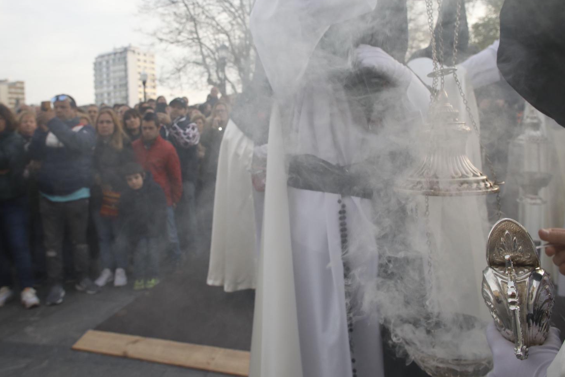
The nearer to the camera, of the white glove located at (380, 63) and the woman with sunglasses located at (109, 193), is the white glove.
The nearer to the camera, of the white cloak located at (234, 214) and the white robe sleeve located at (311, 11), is the white robe sleeve.
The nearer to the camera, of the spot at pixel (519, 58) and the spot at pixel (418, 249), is the spot at pixel (519, 58).
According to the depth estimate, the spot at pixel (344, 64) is 1.83 metres from the camera.
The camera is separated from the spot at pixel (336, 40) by 1.87 metres.
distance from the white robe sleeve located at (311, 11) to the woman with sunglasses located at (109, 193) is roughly 2.96 metres
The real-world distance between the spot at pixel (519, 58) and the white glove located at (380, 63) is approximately 0.67 metres.
